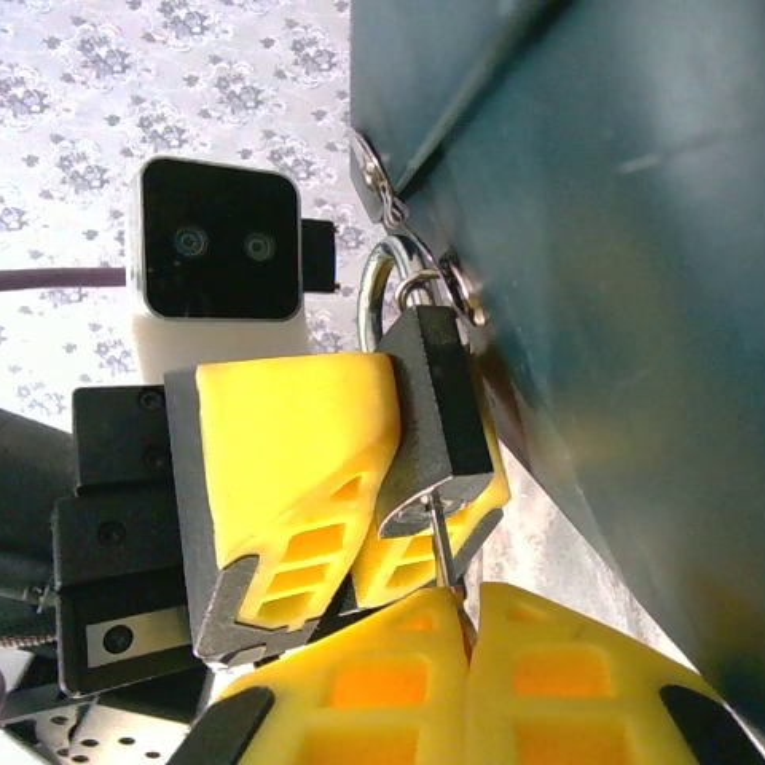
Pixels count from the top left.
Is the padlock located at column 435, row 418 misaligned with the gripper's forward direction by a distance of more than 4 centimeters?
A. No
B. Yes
A. No
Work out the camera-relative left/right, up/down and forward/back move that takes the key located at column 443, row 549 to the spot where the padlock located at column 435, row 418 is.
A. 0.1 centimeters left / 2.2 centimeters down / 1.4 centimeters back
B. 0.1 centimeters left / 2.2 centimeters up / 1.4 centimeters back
B. 0.1 centimeters left / 2.2 centimeters up / 1.4 centimeters back
